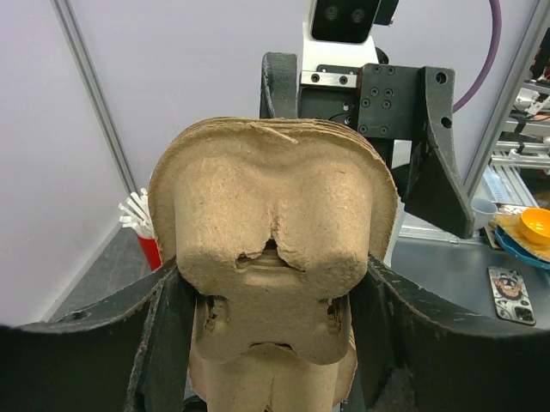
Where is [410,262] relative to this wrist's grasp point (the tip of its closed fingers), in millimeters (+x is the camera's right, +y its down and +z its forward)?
(361, 133, 776)

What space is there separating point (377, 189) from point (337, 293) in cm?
4.4

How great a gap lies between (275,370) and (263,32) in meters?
0.766

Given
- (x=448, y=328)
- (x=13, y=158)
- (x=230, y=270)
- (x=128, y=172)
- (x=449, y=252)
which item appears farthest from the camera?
(x=128, y=172)

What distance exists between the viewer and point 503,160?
4.257 ft

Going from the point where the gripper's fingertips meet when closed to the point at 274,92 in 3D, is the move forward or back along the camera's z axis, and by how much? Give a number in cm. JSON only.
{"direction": "forward", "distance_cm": 5.9}

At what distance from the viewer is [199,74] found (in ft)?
2.767

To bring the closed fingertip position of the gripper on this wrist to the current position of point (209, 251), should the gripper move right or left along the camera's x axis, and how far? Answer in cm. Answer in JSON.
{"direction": "left", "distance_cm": 2.1}

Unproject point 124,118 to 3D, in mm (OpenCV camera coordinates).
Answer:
(-450, -255, 967)

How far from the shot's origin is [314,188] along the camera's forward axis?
11.9 cm

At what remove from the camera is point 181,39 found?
0.797 m

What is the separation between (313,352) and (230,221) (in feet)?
0.205

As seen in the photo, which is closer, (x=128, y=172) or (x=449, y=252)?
(x=449, y=252)

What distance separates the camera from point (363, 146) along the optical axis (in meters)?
0.124

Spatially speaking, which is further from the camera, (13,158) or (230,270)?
(13,158)

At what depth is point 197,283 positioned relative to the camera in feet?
0.372

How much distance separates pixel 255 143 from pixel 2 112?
2.670ft

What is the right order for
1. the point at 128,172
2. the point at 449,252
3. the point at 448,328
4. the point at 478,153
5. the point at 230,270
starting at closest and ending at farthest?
the point at 448,328, the point at 230,270, the point at 478,153, the point at 449,252, the point at 128,172

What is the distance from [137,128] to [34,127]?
266mm

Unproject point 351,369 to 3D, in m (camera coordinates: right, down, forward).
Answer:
(0.037, 0.084, 0.173)

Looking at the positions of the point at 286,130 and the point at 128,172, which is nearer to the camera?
the point at 286,130

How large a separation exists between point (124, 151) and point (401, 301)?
110.7 centimetres

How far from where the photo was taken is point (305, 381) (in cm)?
15.1

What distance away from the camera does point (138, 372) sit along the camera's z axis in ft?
0.247

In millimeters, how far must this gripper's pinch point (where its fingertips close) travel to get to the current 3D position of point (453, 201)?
105

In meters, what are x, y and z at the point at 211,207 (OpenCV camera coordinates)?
(-0.023, 0.000, 0.116)

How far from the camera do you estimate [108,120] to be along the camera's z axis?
3.167 ft
